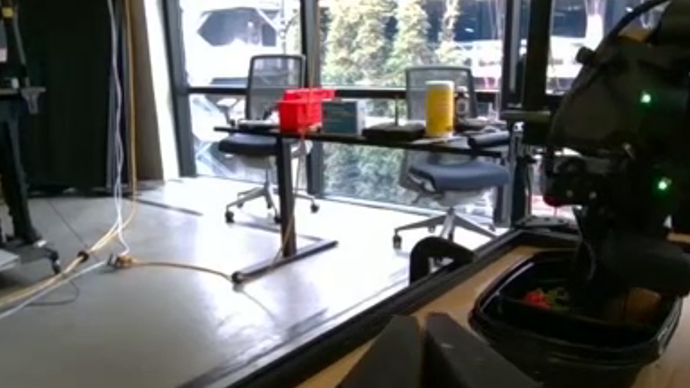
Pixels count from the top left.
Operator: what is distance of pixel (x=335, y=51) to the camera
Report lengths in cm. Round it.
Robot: That's 396 cm.
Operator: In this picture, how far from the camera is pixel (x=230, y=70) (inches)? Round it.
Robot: Roughly 177 in from the viewpoint.
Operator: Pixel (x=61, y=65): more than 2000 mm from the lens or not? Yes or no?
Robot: Yes
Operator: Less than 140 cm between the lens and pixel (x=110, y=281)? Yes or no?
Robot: No
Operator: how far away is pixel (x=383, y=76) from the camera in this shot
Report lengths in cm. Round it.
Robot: I'd say 379 cm.
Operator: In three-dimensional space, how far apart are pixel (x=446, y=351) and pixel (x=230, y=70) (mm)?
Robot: Close to 4606 mm.
